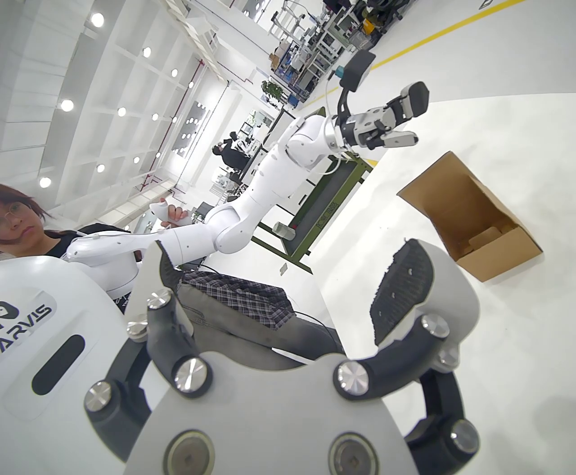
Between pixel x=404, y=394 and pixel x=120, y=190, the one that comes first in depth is pixel x=404, y=394.
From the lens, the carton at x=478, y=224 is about 30 cm away.
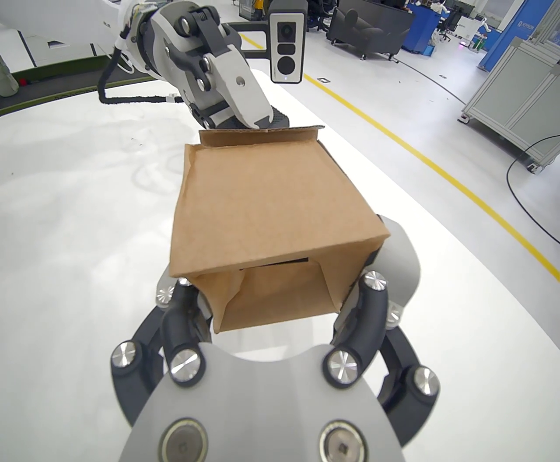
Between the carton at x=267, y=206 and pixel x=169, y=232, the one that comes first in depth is the carton at x=267, y=206.
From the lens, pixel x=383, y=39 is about 291 cm away.
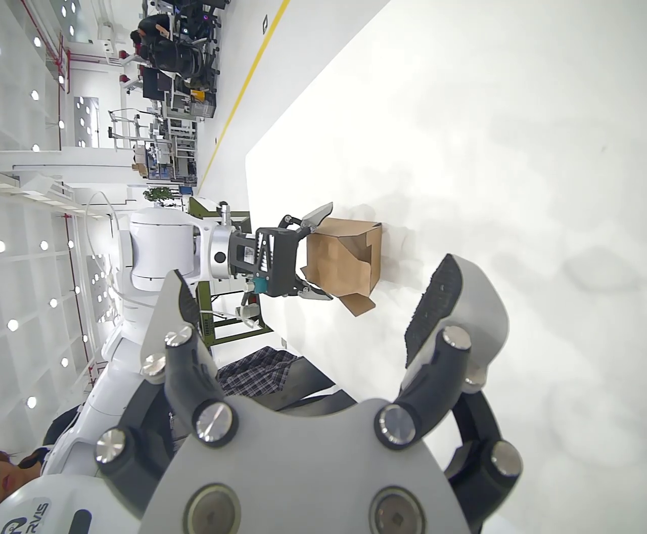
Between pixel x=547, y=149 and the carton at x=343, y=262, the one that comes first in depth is pixel x=547, y=149.
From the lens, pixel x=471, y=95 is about 21 cm away.
